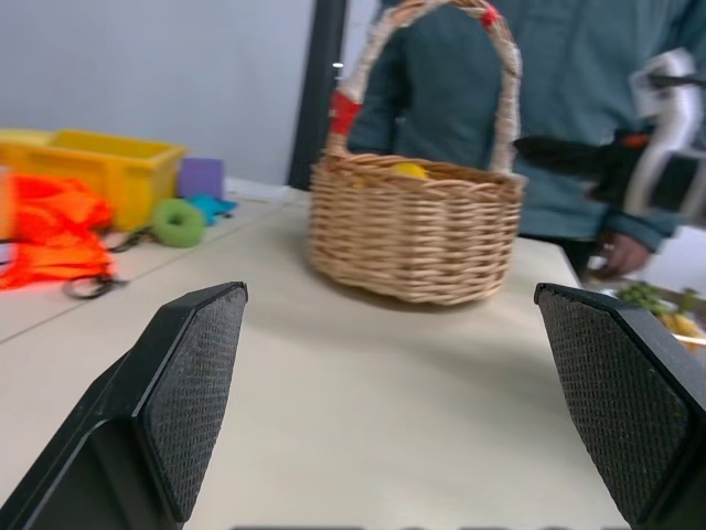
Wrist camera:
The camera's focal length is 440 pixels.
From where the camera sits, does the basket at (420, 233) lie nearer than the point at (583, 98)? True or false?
true

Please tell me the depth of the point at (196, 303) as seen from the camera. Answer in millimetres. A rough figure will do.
79 mm

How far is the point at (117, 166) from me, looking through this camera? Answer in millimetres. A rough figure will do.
422 mm

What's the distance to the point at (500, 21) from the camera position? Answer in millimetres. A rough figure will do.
406 mm

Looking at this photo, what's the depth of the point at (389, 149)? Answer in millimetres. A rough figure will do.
802 mm

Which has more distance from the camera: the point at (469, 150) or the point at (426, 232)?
the point at (469, 150)

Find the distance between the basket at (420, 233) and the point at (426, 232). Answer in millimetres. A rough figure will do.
4 mm

